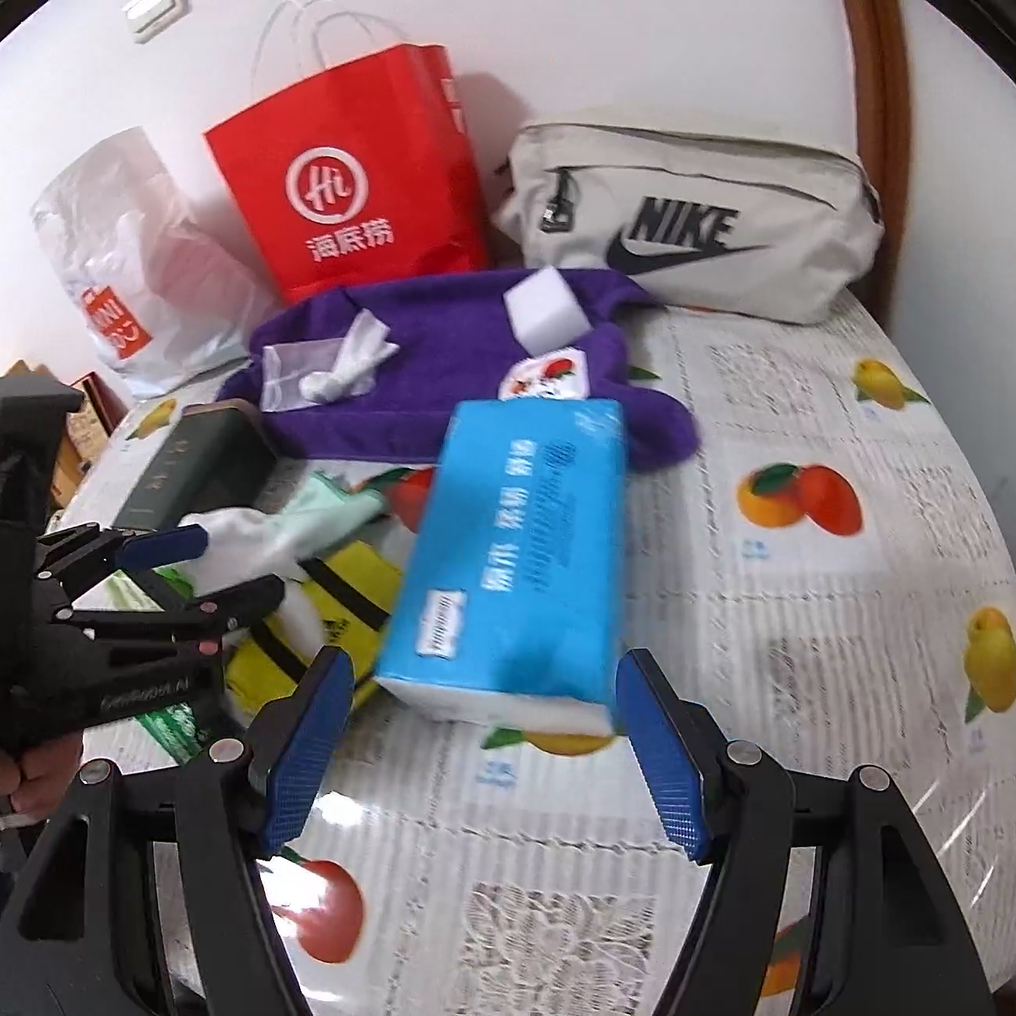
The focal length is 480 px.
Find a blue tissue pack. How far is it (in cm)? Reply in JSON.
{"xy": [507, 619], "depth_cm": 17.2}
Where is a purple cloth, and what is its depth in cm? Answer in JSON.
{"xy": [451, 323], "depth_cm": 41.2}
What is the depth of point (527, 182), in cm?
36.4
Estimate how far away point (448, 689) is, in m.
0.166
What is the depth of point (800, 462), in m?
0.250
